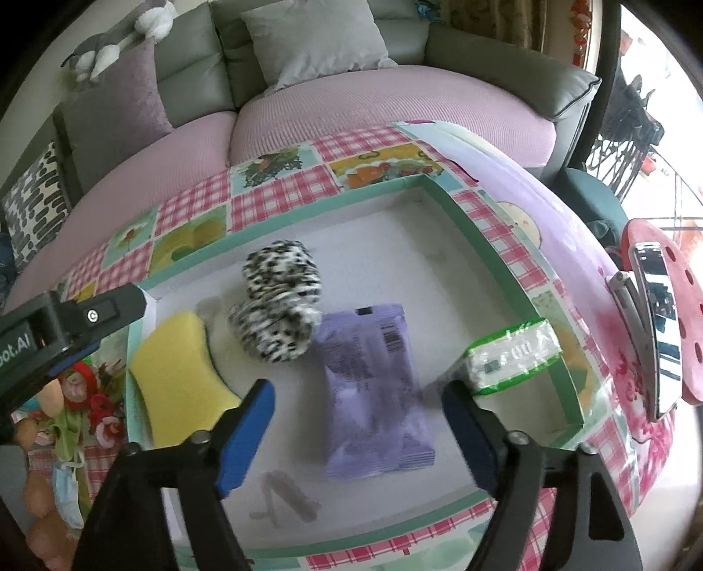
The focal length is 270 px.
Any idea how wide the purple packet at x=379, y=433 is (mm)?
Approx. 49 millimetres
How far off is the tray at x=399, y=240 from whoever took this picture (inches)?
Approx. 8.4 inches
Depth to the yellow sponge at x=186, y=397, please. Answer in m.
Approx. 0.140 metres
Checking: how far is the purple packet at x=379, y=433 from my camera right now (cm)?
Approx. 13.3 centimetres
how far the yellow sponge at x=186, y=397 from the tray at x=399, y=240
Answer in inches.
Approx. 7.7 inches
